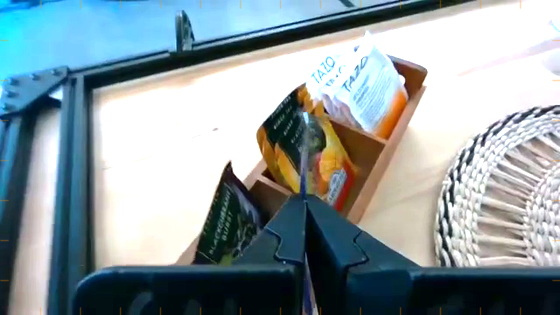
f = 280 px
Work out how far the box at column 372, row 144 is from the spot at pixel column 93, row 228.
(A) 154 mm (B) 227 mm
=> B
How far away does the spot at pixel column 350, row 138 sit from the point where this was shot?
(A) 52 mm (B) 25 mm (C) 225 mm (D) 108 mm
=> C
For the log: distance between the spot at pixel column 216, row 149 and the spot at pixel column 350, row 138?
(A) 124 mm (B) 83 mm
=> A
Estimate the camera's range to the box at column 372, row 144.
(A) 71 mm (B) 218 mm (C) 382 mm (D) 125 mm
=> B
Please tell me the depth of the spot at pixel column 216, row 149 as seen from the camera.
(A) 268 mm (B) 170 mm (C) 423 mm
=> A
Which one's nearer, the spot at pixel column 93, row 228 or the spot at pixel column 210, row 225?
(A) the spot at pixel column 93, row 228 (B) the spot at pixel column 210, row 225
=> B
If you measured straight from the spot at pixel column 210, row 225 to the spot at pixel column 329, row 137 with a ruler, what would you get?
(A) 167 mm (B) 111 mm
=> B
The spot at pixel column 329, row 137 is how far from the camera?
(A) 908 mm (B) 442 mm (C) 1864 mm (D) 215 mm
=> D
